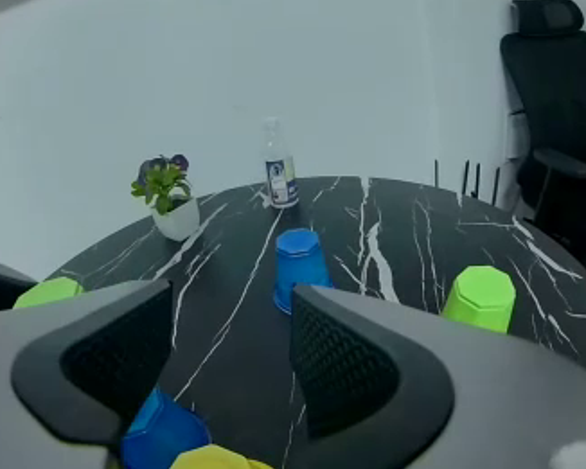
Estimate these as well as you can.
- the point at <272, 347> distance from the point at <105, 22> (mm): 719
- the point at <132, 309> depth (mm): 74
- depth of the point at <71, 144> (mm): 492
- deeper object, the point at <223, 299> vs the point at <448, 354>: point at <223, 299>
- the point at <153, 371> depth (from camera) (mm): 89
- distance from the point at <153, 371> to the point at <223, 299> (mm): 262
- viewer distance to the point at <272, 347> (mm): 283
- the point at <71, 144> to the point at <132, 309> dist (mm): 680
